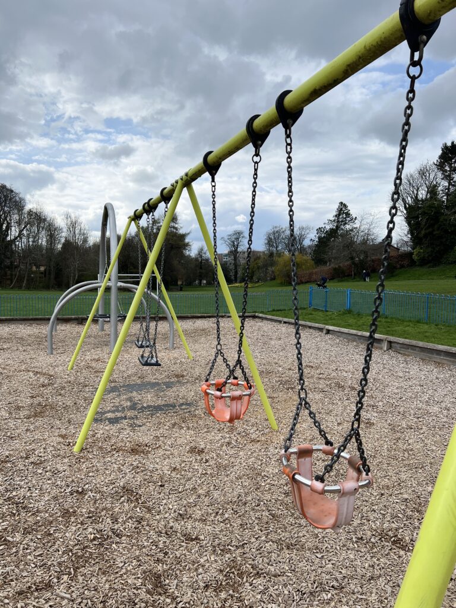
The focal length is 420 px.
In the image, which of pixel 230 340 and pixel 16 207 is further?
pixel 16 207

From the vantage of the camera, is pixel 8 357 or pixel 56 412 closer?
pixel 56 412

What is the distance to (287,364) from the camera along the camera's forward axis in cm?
744

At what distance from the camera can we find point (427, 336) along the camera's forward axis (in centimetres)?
973

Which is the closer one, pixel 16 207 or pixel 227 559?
pixel 227 559

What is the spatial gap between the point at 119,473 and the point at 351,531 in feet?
5.75

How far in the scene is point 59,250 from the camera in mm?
37000

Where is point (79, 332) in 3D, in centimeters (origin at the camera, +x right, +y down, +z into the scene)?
(-390, 74, 1095)

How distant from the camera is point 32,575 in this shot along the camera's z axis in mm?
2143

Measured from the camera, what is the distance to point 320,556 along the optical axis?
7.59 ft

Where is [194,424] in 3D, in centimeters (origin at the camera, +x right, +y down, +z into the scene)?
(-35, 126, 438)

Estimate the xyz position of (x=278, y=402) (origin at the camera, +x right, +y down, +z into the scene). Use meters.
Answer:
(0.63, 1.23, 5.18)

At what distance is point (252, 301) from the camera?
21375mm

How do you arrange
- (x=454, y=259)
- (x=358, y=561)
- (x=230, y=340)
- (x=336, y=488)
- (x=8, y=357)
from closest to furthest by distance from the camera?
(x=336, y=488) → (x=358, y=561) → (x=8, y=357) → (x=230, y=340) → (x=454, y=259)

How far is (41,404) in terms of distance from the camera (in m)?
4.97

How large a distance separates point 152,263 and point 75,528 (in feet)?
8.26

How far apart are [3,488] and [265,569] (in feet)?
6.45

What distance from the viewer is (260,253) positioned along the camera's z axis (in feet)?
159

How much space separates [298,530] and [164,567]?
842mm

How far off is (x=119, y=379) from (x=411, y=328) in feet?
26.5

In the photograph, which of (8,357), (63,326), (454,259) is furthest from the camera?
(454,259)

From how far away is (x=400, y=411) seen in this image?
16.0 feet

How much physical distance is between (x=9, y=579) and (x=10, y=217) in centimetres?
3981
